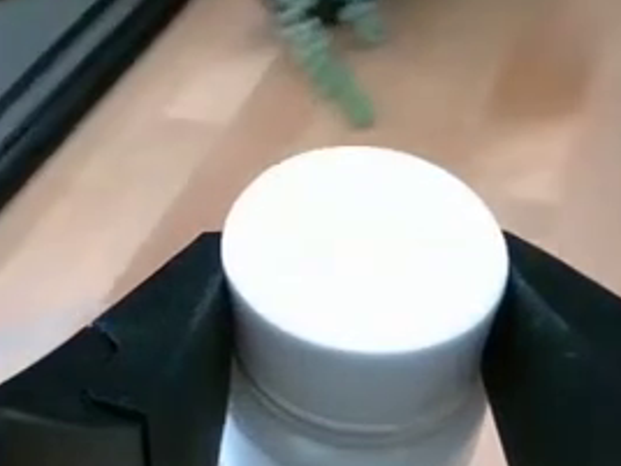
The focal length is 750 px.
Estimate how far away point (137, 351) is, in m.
0.071
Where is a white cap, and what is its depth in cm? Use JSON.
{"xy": [362, 239], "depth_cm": 9.4}
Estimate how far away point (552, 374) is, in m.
0.081
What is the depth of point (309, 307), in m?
0.086
